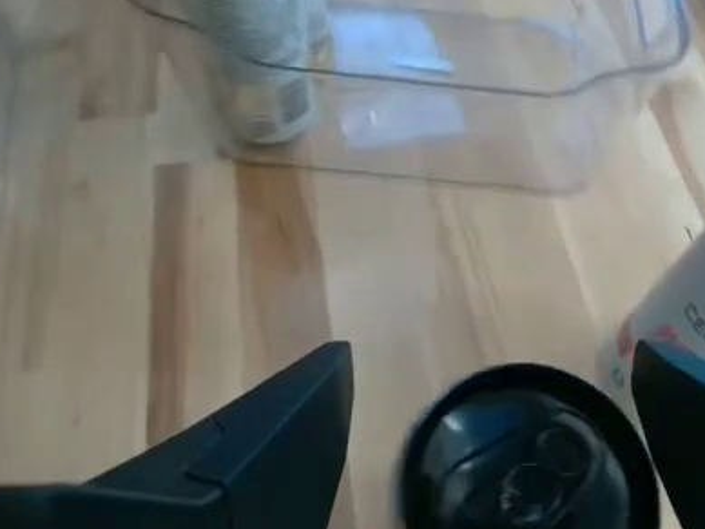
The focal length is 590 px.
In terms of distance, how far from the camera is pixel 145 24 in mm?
413

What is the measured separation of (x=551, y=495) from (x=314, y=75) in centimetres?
32.7

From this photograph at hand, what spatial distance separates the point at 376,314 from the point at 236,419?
9.13 inches

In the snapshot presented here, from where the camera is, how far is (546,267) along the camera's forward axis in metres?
0.314

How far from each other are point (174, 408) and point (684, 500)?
0.246 metres

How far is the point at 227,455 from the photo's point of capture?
0.067 meters

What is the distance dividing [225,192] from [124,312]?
8.3 centimetres

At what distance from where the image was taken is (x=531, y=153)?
352 mm

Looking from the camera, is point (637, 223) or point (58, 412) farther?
point (637, 223)

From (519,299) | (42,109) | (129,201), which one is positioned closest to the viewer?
(519,299)

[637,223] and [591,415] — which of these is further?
[637,223]

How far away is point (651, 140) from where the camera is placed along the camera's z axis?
0.354 metres

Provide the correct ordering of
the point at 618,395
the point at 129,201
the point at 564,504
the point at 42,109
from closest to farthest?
1. the point at 564,504
2. the point at 618,395
3. the point at 129,201
4. the point at 42,109

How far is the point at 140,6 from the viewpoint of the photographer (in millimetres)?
420

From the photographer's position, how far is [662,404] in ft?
0.285

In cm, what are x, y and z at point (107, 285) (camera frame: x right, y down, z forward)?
(-12.2, 1.1, 32.1)

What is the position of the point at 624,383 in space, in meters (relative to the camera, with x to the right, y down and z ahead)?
(0.126, 0.055, 0.257)

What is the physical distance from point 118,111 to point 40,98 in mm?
48

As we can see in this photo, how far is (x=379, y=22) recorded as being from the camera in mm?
409

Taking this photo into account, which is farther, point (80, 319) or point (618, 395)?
point (80, 319)

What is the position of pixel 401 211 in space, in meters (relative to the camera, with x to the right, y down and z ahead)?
(0.029, -0.030, 0.335)

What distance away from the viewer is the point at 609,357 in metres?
0.274

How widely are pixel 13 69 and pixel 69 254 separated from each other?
14.5 centimetres
